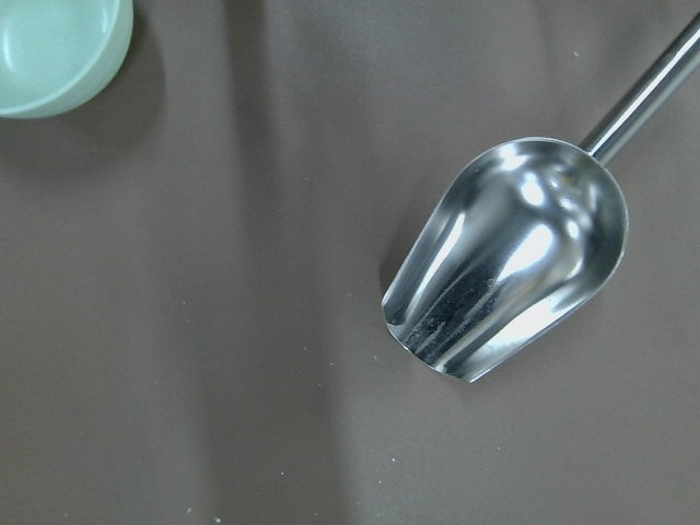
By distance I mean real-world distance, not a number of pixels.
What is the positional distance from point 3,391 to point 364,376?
237mm

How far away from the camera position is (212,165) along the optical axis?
1.064ft

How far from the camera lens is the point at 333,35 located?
1.055 ft

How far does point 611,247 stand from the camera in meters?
0.271

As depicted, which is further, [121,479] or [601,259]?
[121,479]

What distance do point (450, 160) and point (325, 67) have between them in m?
0.099

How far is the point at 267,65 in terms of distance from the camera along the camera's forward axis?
323 millimetres

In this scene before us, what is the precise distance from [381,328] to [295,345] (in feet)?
0.180

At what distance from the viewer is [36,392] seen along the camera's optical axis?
32.8 cm

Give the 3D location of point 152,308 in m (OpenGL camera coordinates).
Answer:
(-0.128, -0.031, -0.325)

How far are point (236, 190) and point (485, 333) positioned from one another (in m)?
0.177

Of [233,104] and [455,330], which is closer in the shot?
[455,330]

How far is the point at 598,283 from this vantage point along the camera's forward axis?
275mm

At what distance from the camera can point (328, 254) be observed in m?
0.320

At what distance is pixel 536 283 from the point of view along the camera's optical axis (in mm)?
289

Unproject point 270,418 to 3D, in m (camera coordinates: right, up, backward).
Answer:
(-0.051, -0.100, -0.320)

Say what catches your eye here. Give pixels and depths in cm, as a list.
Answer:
- metal scoop (510, 252): 29.2 cm
